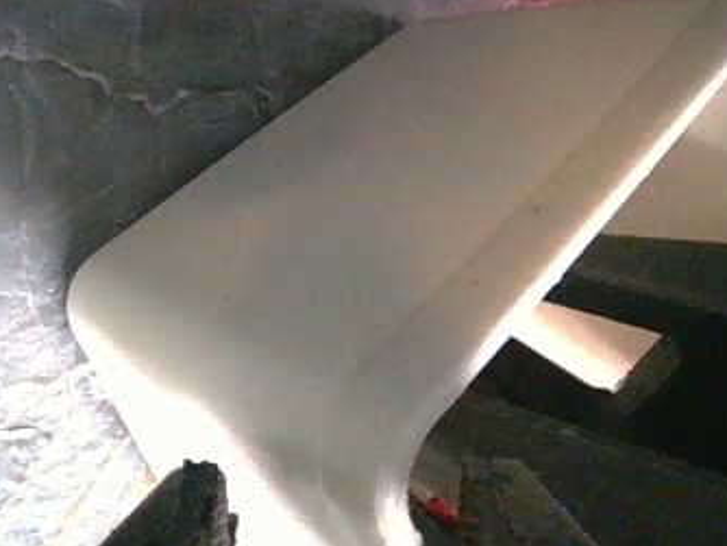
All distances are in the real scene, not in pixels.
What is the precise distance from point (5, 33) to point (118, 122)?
2.1cm

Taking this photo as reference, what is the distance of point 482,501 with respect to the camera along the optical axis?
0.085m

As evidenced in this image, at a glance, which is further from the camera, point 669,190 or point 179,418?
point 669,190

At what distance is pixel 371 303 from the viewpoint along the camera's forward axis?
95 mm

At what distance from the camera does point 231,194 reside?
0.130 metres

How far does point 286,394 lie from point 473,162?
43 mm

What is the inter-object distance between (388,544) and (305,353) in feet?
0.072

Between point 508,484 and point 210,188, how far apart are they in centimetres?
7.0

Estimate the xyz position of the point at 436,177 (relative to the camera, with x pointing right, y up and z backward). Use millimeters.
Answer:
(10, 13, -113)

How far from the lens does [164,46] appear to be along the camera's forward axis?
13.1cm

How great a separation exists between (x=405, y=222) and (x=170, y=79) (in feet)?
0.165

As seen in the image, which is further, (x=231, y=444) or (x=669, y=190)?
(x=669, y=190)

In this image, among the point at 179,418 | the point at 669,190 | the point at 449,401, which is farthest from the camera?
the point at 669,190

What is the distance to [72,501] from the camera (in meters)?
0.137

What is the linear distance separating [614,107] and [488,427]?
0.047m

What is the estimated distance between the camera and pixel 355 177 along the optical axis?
0.121m

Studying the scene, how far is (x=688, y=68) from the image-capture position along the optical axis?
0.378 ft

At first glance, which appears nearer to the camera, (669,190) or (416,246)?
(416,246)

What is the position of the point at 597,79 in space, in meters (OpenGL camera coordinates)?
(0.034, 0.028, -0.122)

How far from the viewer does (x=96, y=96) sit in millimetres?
124

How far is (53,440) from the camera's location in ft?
0.431

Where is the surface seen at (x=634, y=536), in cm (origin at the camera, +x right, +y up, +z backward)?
(3.2, -3.1, -10.1)

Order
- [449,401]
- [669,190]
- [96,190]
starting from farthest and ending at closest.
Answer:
[669,190] → [96,190] → [449,401]
